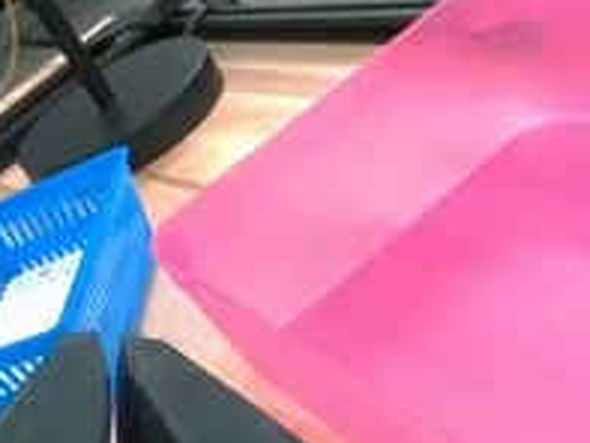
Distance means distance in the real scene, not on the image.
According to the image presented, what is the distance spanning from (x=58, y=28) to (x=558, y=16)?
0.343m

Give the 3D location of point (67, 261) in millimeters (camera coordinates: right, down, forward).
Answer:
(-123, 22, 522)

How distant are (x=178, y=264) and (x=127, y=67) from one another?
36.3 cm

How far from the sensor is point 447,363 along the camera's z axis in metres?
0.356

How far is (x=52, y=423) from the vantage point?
0.259ft

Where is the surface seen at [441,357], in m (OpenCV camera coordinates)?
(0.047, 0.047, 0.361)

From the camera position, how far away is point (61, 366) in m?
0.093

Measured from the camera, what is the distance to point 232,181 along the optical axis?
38.8cm

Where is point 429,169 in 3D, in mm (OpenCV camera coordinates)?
(52, -22, 435)

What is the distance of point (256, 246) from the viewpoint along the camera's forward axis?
399mm

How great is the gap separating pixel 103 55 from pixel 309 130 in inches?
17.62

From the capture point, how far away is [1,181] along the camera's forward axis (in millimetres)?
731

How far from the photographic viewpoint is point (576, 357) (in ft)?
1.099

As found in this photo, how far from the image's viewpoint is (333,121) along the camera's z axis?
40.7cm

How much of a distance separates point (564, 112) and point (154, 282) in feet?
0.654

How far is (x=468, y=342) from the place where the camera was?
1.183 feet

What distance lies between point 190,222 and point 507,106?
149mm

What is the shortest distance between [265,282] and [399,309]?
53mm
